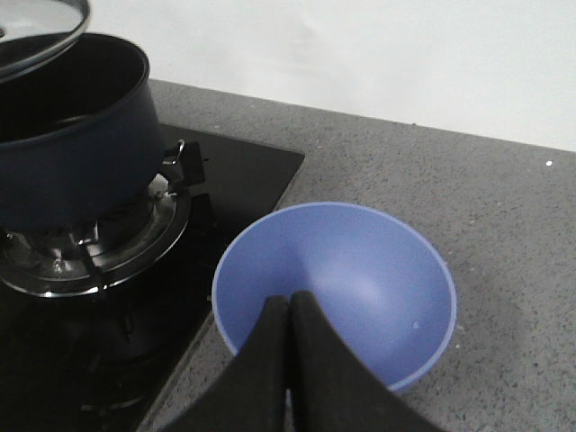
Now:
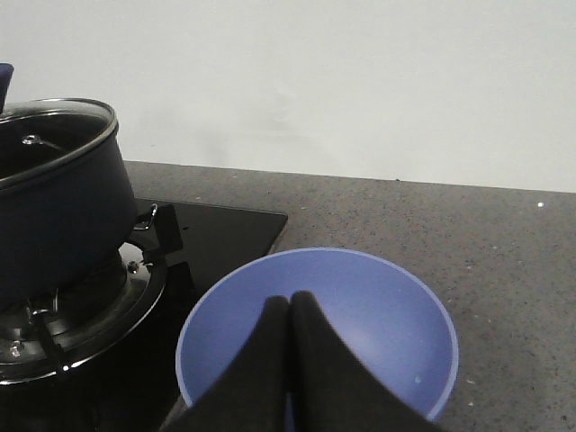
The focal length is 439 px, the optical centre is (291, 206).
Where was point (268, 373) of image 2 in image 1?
on the gripper
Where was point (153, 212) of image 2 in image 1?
[180, 149]
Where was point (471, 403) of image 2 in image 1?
[457, 345]
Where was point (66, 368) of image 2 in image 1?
[105, 287]
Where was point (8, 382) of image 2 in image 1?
[53, 295]
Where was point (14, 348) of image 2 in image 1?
[57, 266]
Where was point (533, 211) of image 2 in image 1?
[540, 170]
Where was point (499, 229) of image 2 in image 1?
[506, 185]
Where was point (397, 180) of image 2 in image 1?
[413, 124]
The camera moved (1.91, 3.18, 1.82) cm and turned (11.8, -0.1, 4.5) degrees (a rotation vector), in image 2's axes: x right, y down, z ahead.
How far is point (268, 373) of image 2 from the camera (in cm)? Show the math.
In image 1: it moves with the camera, so can't triangulate
Depth by eye ~ 7.6 cm
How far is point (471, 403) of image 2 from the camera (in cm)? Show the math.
In image 1: (457, 345)
Lens distortion: small
With the camera's turn undone = (457, 345) rotated by (-11.8, 0.1, -4.5) degrees = (488, 438)
Shift in y = 438 - 403 = 35 px
Pixels from centre = 438 - 206 = 232 px
Depth = (focal length * move down - pixels from centre * move ahead) / shift = (439 * 3.18 - 232 * 1.82) / 35 = (1396.02 - 422.24) / 35 = 973.78 / 35 = 27.8 cm
